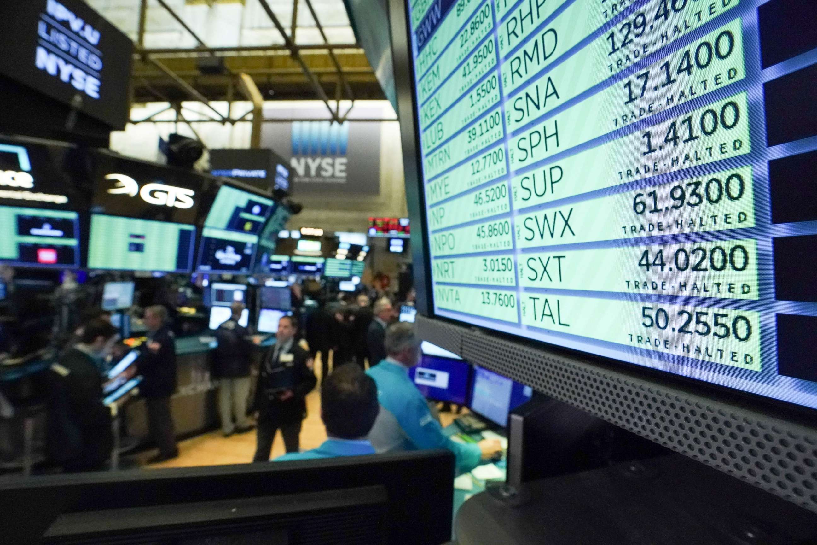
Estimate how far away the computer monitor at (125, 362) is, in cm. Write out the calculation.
Endpoints: (108, 378), (138, 350)
Actual span: about 38.8 cm
Span in pixels = sqrt((138 - 108)^2 + (378 - 350)^2) = 41 px
Focal length: about 410 px
Depth = focal length * actual span / span in pixels = 410 * 38.8 / 41 = 388.0 cm
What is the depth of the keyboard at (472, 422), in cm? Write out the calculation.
Endpoints: (459, 416), (481, 431)
Actual span: about 20.3 cm
Span in pixels = sqrt((481 - 459)^2 + (431 - 416)^2) = 27 px
Depth = focal length * actual span / span in pixels = 410 * 20.3 / 27 = 308.3 cm
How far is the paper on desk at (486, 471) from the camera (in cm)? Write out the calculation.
Endpoints: (470, 472), (505, 471)
Actual span: about 20.3 cm
Span in pixels = sqrt((505 - 470)^2 + (472 - 471)^2) = 35 px
Depth = focal length * actual span / span in pixels = 410 * 20.3 / 35 = 237.8 cm
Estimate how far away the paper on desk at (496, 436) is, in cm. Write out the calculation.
Endpoints: (481, 432), (507, 448)
Actual span: about 21.1 cm
Span in pixels = sqrt((507 - 481)^2 + (448 - 432)^2) = 31 px
Depth = focal length * actual span / span in pixels = 410 * 21.1 / 31 = 279.1 cm
